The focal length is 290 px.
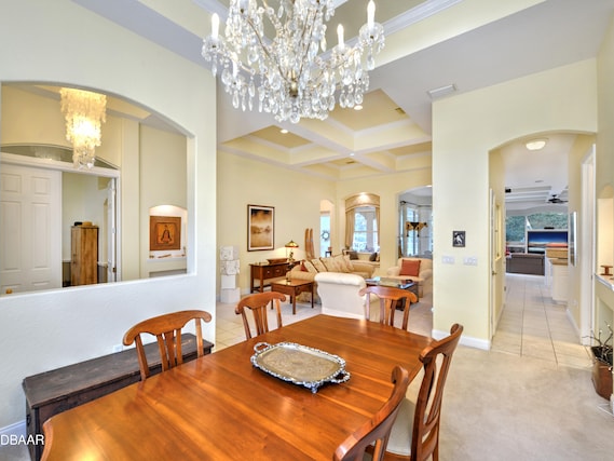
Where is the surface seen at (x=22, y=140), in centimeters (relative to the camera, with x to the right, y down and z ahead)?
(-343, -107, 337)

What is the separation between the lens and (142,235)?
4.55 meters

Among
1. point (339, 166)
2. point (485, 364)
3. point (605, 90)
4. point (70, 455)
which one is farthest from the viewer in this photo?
point (339, 166)

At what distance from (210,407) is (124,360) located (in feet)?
5.25

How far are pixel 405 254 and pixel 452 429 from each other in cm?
870

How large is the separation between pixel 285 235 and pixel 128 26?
5.71 metres

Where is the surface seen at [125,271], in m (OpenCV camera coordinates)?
(-2.77, 0.63, 4.32)

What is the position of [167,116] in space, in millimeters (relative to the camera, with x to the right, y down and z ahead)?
(-1380, -1130, 2801)

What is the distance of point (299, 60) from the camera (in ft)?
7.04

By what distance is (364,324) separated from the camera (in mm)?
2239

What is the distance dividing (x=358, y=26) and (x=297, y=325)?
2.96 m

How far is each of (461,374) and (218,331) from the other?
3105 millimetres

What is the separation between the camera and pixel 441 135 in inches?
150

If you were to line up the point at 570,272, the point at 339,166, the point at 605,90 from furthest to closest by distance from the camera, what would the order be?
the point at 339,166 → the point at 570,272 → the point at 605,90

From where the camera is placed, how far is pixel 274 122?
446cm

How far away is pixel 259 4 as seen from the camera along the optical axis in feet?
9.15

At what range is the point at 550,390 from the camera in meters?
2.69

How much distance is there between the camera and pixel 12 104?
3.29 meters

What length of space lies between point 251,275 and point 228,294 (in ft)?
3.22

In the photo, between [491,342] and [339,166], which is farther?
[339,166]

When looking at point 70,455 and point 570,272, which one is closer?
point 70,455

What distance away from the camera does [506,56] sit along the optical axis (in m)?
2.92

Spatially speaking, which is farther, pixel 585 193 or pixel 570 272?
pixel 570 272
